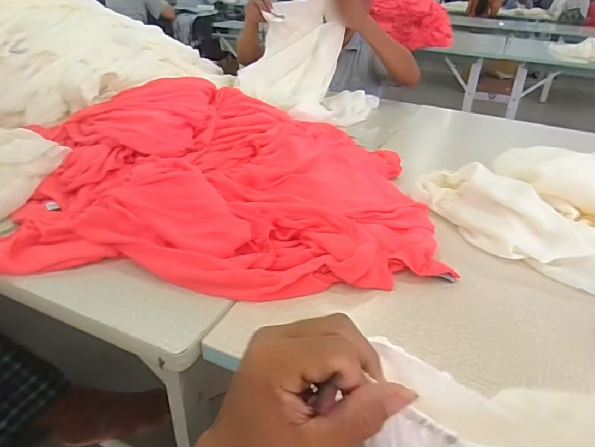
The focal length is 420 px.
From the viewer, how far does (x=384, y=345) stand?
27.4 cm

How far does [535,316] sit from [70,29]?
123.3 centimetres

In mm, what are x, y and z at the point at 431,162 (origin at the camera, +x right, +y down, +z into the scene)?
(409, -184, 1256)

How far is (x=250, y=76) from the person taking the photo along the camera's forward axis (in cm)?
122.9

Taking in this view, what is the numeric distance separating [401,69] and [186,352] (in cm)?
108.3

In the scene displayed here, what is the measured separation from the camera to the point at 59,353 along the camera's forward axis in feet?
3.081

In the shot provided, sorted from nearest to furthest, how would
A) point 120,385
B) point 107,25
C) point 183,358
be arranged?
point 183,358 → point 120,385 → point 107,25

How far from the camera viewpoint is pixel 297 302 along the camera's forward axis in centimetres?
54.2

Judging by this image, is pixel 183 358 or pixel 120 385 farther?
pixel 120 385

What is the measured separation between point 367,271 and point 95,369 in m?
0.715

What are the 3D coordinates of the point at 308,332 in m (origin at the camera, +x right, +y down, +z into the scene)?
(0.007, 0.062, 0.242)

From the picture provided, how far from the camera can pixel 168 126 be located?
0.744 m

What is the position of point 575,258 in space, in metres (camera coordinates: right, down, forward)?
(0.405, 0.051, 0.591)

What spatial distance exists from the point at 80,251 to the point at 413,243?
47.0cm

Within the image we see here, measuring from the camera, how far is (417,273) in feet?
1.892

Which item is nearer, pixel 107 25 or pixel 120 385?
pixel 120 385

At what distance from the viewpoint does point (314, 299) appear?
0.549 metres

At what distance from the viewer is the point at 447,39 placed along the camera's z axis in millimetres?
2237

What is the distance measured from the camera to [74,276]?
1.842ft

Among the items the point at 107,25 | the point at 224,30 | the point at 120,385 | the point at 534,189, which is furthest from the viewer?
the point at 224,30

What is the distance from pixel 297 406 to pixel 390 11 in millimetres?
2425

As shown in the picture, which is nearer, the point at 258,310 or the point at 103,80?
the point at 258,310

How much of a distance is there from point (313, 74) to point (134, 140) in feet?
2.063
